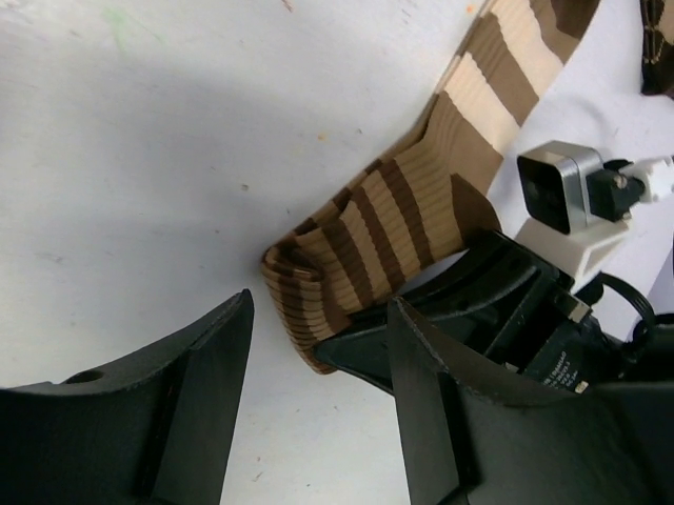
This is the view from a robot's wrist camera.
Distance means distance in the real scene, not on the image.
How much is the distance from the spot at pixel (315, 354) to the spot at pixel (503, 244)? 4.7 inches
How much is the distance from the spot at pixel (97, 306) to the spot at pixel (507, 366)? 7.6 inches
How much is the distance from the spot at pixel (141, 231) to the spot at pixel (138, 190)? 0.7 inches
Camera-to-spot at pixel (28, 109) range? 5.2 inches
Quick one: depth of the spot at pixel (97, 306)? 6.5 inches
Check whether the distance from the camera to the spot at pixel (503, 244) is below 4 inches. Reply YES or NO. NO
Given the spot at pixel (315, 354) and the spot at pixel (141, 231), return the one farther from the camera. the spot at pixel (315, 354)
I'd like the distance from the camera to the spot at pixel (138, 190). 6.2 inches
